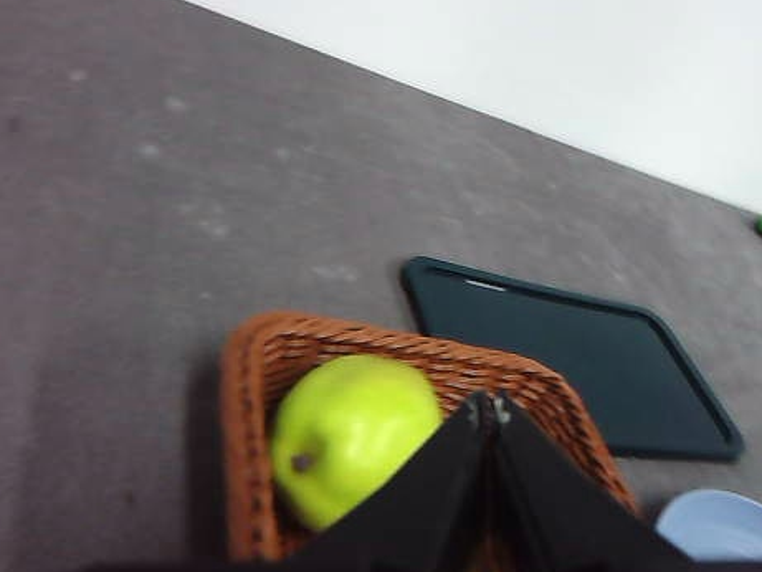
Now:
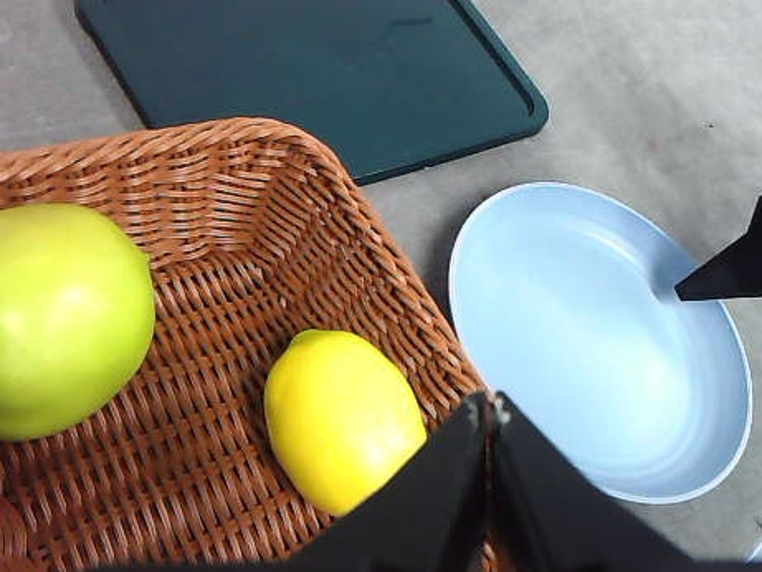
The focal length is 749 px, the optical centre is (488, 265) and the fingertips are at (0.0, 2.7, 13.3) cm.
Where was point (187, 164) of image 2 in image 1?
[472, 376]
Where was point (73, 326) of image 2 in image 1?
[393, 442]
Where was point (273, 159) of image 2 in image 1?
[533, 393]
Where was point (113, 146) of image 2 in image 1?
[433, 344]
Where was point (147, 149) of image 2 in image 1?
[453, 355]
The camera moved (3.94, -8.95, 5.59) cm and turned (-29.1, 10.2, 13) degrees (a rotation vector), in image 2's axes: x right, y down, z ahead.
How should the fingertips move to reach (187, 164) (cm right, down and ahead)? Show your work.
Match in image 1: (472, 376)
Lens distortion: small
Corrected for the turn = (472, 376) rotated by (29.1, -10.2, -13) degrees = (312, 1)
Parallax in y = 1 - 164 = -163 px
Pixels from centre = 1 - 265 = -264 px
Depth = (focal length * move down - pixels from centre * move ahead) / parallax = (749 * (-8.95) - (-264) * 5.59) / (-163) = (-6703.55 - (-1475.76)) / (-163) = -5227.79 / (-163) = 32.1 cm
Right of the camera = (x - centre x) * depth / focal length = (187 - 488) * 32.1 / 749 = -12.9 cm
Down from the camera = (y - centre y) * depth / focal length = (164 - 265) * 32.1 / 749 = -4.3 cm
Offset = (right, down, depth) - fingertips = (-12.9, -4.3, 32.1) - (0.0, 2.7, 13.3) = (-12.9, -7.0, 18.8) cm
If I closed now, would that point be between the fingertips? no
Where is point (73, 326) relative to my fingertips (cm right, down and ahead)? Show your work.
Match in image 1: (393, 442)
Lens distortion: small
Corrected for the turn = (393, 442) rotated by (29.1, -10.2, -13) degrees = (250, 89)
Parallax in y = 89 - 326 = -237 px
Pixels from centre = 89 - 265 = -176 px
Depth = (focal length * move down - pixels from centre * move ahead) / parallax = (749 * (-8.95) - (-176) * 5.59) / (-237) = (-6703.55 - (-983.84)) / (-237) = -5719.71 / (-237) = 24.1 cm
Right of the camera ~ -13.2 cm
Down from the camera ~ 1.9 cm
Offset = (right, down, depth) - fingertips = (-13.2, 1.9, 24.1) - (0.0, 2.7, 13.3) = (-13.2, -0.8, 10.8) cm
If I closed now, would that point be between the fingertips? no
